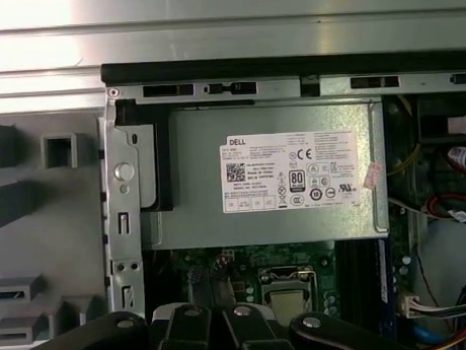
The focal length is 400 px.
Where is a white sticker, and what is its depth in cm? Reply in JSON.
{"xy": [281, 170], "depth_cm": 22.2}
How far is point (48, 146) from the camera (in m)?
0.335
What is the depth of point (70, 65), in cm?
38.0
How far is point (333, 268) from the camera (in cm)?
36.1
